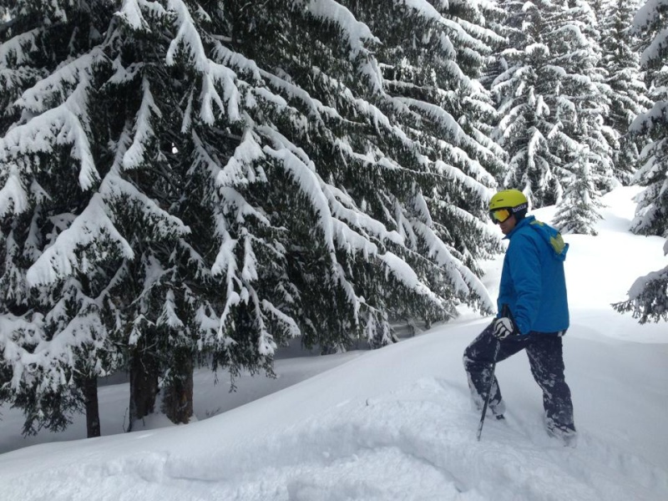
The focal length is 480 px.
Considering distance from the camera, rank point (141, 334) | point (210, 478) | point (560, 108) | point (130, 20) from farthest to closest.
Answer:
point (560, 108) → point (141, 334) → point (130, 20) → point (210, 478)

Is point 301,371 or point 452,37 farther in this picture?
point 301,371

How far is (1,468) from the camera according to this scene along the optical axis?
4.25 meters

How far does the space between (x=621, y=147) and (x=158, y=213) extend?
22.3 ft

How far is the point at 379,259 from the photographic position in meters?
6.13

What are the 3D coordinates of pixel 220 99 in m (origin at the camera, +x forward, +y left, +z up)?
(5.08, 1.19, 1.59)

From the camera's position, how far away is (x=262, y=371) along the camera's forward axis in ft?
34.0

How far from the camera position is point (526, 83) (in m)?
23.7

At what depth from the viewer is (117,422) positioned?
915 centimetres

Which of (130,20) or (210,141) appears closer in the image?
(130,20)

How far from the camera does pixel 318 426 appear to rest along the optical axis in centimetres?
354

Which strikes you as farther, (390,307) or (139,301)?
(390,307)

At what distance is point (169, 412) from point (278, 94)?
4.63 meters

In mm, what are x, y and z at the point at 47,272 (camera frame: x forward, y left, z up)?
(4703, 2799, -216)

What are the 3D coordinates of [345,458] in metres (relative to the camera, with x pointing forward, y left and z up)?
(3.31, -0.08, -1.43)

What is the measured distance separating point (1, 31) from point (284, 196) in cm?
408

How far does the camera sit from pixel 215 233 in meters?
5.74

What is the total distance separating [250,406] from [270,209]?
265 centimetres

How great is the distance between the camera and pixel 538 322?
138 inches

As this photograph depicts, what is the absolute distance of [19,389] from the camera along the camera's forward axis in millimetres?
5254

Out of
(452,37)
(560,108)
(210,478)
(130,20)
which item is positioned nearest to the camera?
(210,478)

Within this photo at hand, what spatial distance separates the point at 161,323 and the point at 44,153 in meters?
2.18

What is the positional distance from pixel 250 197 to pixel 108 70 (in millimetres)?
2243
